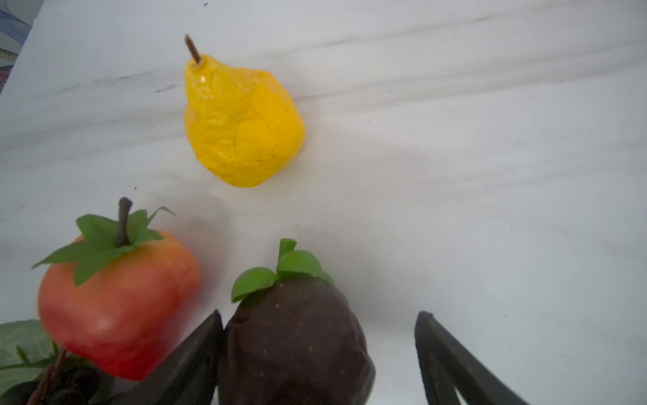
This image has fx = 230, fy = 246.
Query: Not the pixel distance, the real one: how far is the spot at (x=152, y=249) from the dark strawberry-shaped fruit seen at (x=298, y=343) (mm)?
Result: 77 millimetres
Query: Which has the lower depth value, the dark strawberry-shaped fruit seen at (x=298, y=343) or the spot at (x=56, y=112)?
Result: The dark strawberry-shaped fruit seen at (x=298, y=343)
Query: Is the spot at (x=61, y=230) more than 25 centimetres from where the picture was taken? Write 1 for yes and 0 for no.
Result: 0
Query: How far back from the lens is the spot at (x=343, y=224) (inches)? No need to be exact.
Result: 5 inches
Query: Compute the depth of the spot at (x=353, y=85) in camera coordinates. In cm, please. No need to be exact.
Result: 14 centimetres
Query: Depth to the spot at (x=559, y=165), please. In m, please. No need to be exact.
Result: 0.12 metres
